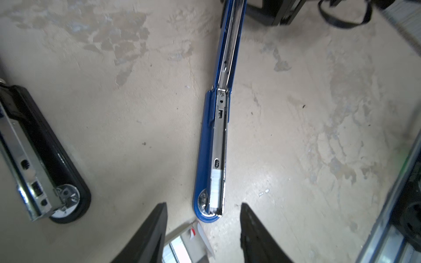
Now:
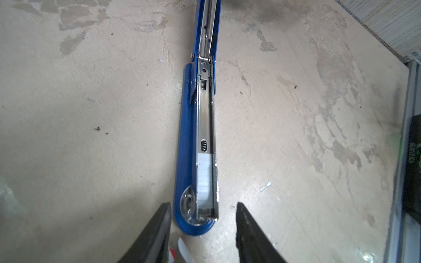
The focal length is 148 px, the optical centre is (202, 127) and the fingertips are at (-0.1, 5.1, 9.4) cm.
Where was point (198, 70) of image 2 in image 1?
[217, 101]
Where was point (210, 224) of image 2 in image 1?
[218, 217]
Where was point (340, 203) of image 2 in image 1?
[327, 210]
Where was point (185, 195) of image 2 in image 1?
[201, 195]
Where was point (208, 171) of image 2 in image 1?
[219, 182]
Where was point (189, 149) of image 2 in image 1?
[206, 163]
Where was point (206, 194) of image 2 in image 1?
[215, 198]
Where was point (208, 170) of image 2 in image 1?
[218, 181]
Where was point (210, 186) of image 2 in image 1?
[219, 193]
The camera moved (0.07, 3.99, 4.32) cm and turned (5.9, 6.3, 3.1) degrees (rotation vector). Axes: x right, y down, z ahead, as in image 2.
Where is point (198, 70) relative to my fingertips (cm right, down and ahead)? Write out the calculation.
Match in image 1: (217, 101)
Lens distortion: small
With the camera's turn undone = (217, 101) rotated by (-5.9, -6.3, -3.1) degrees = (200, 116)
Disparity in y = 116 - 70 = 46 px
Pixels from centre = 116 - 127 = -11 px
Depth = (focal length × move down - pixels from centre × move ahead) / disparity = (148 × 3.99 - (-11) × 4.32) / 46 = (590.52 - (-47.52)) / 46 = 638.04 / 46 = 13.9 cm
Right of the camera ≈ -0.3 cm
Down from the camera ≈ -5.0 cm
From the fingertips = (right, down, depth) - fingertips = (-0.3, -5.0, 13.9) - (-0.1, 5.1, 9.4) = (-0.2, -10.1, 4.5) cm
Would closing now pinch that exact spot? no
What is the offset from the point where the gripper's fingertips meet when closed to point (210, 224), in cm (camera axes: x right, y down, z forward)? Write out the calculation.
Match in image 1: (218, 217)
Lens distortion: small, but non-square pixels can throw off triangulation
Estimated depth ≈ 11.8 cm
Right of the camera ≈ 0.7 cm
Down from the camera ≈ 7.3 cm
From the fingertips = (right, down, depth) - fingertips = (0.7, 7.3, 11.8) - (-0.1, 5.1, 9.4) = (0.8, 2.2, 2.4) cm
Would closing now pinch that exact spot? no
